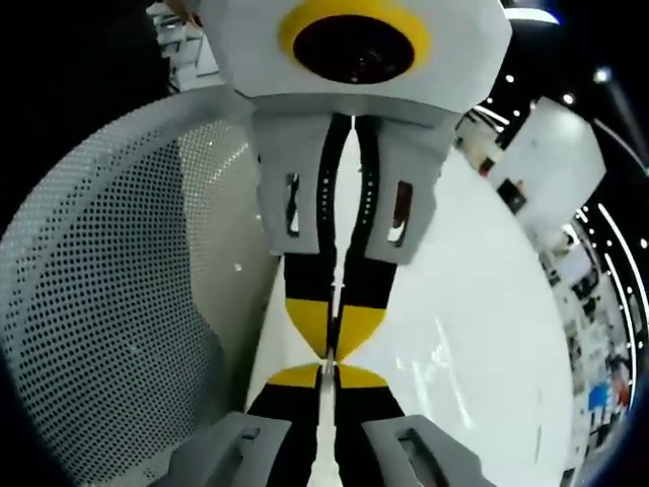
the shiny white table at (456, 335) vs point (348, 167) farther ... point (348, 167)
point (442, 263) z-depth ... 294 mm
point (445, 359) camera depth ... 203 mm
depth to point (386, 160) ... 70 mm
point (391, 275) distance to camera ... 94 mm
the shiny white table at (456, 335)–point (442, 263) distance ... 114 mm
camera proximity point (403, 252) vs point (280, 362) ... point (403, 252)
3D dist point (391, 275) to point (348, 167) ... 314 mm
